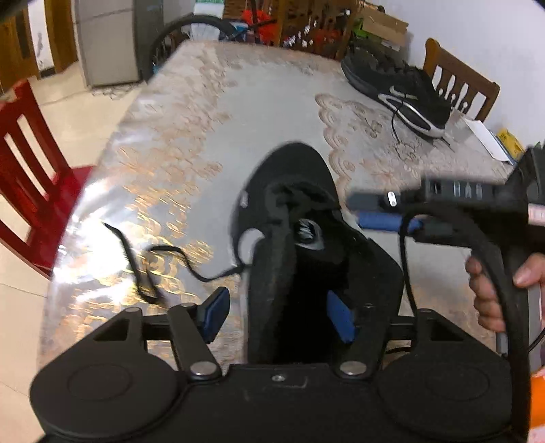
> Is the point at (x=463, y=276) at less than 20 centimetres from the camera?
No.
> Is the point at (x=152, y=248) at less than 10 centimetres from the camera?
No.
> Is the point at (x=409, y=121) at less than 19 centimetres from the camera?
No.
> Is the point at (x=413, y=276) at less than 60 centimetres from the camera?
Yes.
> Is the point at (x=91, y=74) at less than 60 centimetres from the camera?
No.
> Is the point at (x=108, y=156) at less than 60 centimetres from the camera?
Yes.
